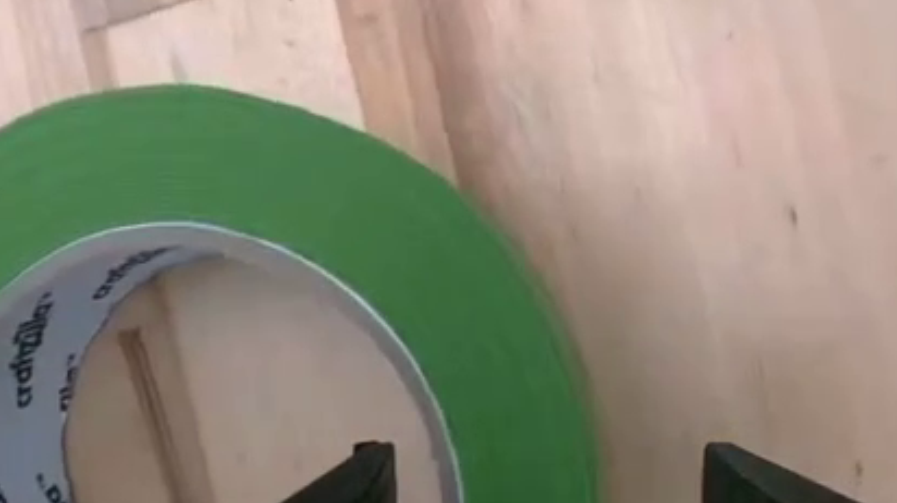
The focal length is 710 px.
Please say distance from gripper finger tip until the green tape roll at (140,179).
2.9 inches.

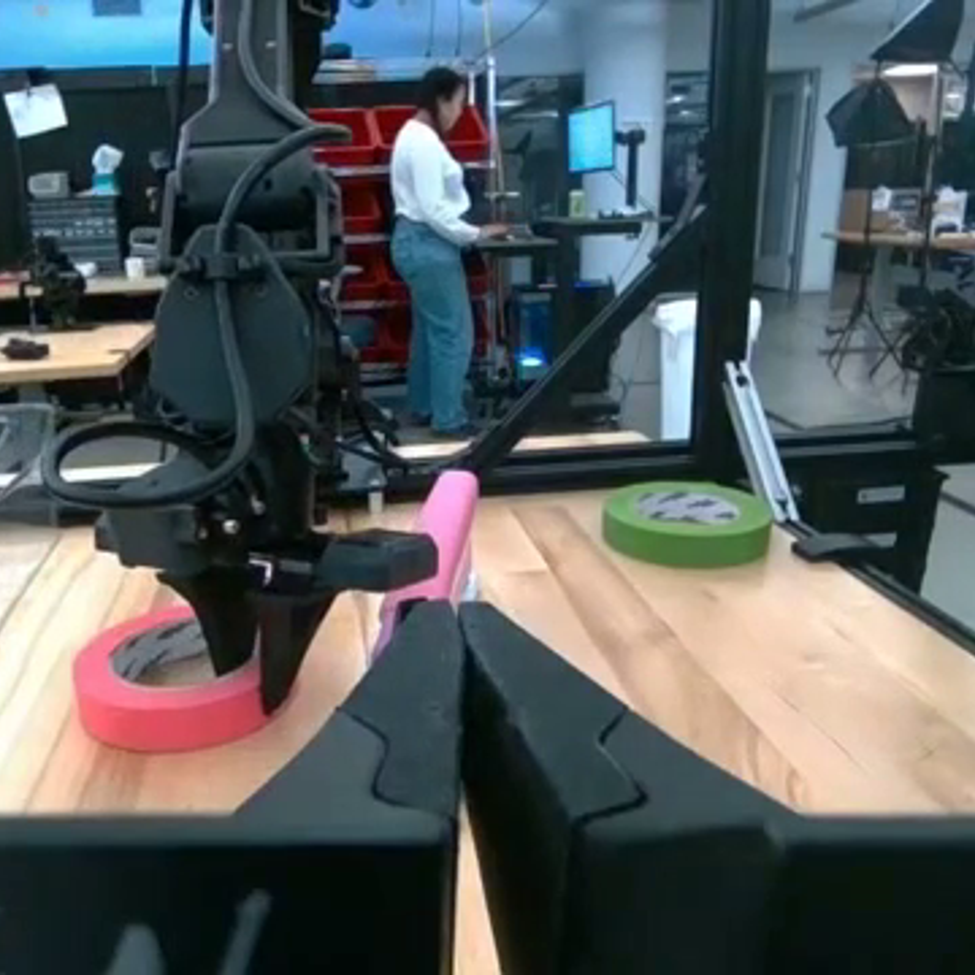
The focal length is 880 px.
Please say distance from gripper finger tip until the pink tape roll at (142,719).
14.0 inches.

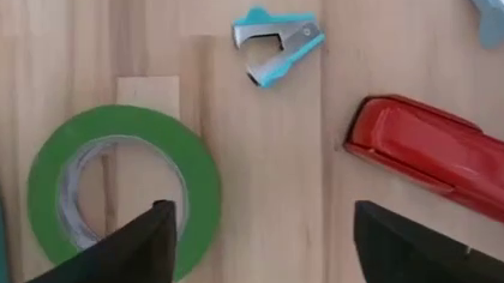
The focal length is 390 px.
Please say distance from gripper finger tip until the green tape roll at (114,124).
6.1 inches.

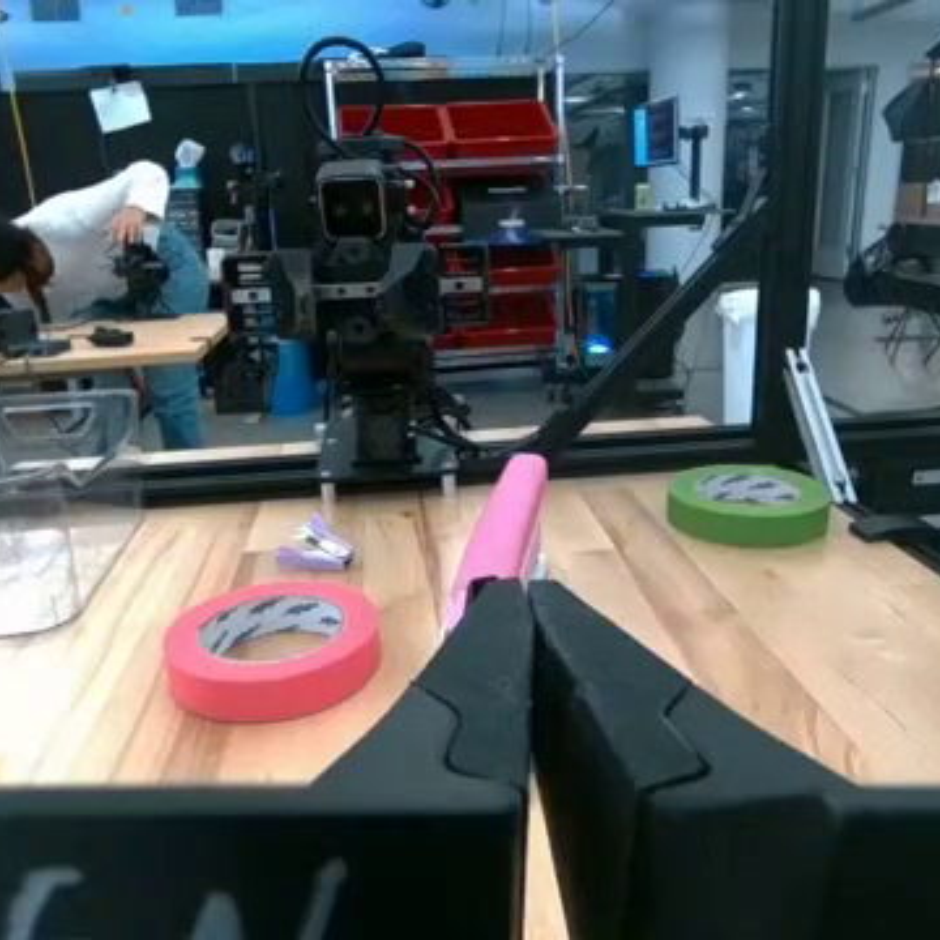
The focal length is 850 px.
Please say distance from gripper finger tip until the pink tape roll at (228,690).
14.0 inches.

